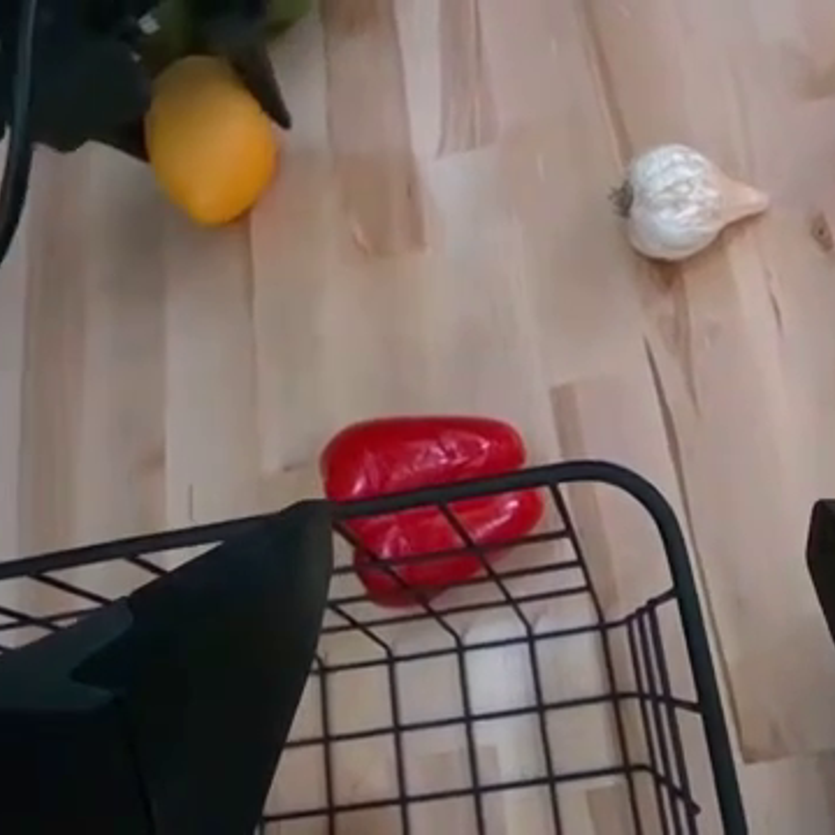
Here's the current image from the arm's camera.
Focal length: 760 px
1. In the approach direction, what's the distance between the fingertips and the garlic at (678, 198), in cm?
20.9 cm
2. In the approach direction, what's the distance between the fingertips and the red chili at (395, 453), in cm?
14.4 cm
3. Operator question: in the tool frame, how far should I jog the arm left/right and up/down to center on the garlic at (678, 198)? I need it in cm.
5.2 cm to the right, 3.0 cm up
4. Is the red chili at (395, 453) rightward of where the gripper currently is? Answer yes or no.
no
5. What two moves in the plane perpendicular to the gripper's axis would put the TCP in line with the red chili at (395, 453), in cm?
5.3 cm to the left, 5.0 cm down
